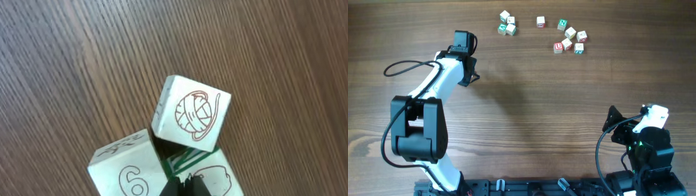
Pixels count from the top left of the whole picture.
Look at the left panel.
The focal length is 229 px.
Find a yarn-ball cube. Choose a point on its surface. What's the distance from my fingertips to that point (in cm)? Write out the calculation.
Where the fingertips would meet: at (184, 189), depth: about 9.5 cm
Yarn-ball cube: at (190, 117), depth: about 10.6 cm
Ahead = object depth - fingertip depth = 10.6 - 9.5 = 1.1 cm
Right of the fingertips: about 0.3 cm
Down from the fingertips: about -3.0 cm
Straight-line distance = sqrt(ahead^2 + right^2 + down^2) = sqrt(1.1^2 + 0.3^2 + (-3.0)^2) = 3.2 cm
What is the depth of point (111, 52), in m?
0.123
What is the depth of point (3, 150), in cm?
11.7
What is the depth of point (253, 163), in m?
0.149
